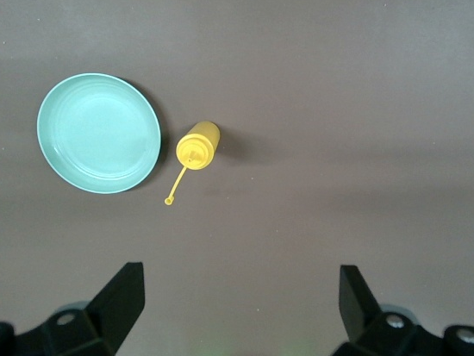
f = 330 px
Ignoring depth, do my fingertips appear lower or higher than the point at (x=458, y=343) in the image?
higher
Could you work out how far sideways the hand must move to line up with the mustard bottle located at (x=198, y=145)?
7.2 centimetres to the left
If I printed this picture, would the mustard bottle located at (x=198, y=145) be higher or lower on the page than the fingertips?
higher
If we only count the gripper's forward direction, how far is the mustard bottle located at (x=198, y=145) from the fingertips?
26.0 centimetres
